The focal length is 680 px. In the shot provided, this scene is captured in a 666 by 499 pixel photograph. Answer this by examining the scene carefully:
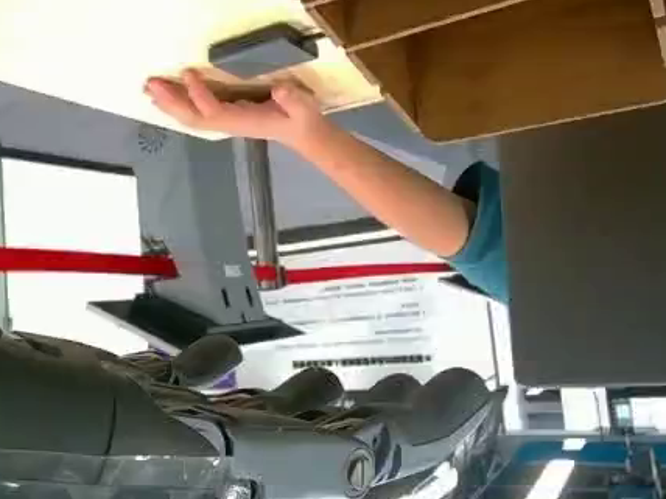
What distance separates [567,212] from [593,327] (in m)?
0.056

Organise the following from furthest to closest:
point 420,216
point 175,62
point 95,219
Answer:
point 95,219 → point 420,216 → point 175,62

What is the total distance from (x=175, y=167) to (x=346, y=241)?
5.002 metres

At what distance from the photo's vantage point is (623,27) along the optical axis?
24.6cm

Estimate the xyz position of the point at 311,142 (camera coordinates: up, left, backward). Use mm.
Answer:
(102, 20, -635)

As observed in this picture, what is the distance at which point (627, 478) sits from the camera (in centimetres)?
426.2

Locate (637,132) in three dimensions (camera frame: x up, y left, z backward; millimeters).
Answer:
(56, -144, -317)

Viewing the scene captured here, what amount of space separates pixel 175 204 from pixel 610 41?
4.658 feet

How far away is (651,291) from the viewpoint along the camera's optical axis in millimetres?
302

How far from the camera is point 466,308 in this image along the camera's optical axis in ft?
22.552

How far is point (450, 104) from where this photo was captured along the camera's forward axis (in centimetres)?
27.5

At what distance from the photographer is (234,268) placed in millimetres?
1619

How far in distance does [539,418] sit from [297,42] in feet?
20.080

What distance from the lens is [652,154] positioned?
12.30 inches

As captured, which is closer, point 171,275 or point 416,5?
point 416,5

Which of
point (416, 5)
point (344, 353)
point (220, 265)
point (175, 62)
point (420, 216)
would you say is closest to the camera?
point (416, 5)

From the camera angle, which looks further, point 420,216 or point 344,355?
point 344,355

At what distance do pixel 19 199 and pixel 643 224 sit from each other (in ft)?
11.516

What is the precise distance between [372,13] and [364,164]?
42.6cm

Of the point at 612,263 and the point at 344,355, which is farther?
the point at 344,355

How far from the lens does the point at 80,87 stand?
0.565m

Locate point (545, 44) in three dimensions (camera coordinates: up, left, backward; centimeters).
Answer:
(8.0, -8.3, -25.9)

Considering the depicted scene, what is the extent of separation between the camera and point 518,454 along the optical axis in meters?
5.608
